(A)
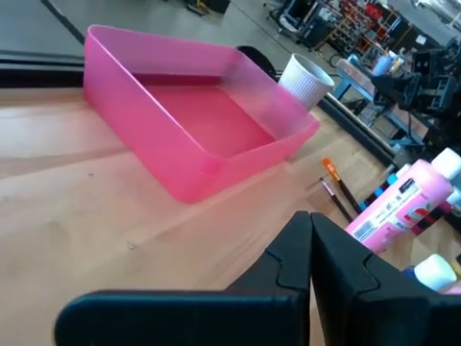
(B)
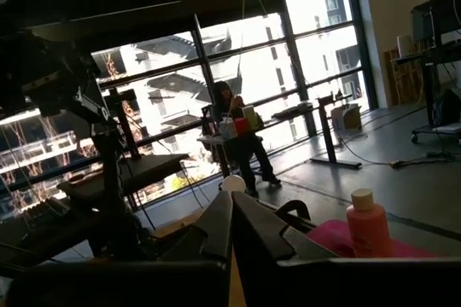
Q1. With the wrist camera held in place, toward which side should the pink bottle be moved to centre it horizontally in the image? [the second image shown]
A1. Left

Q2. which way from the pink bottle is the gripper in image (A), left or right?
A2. Left

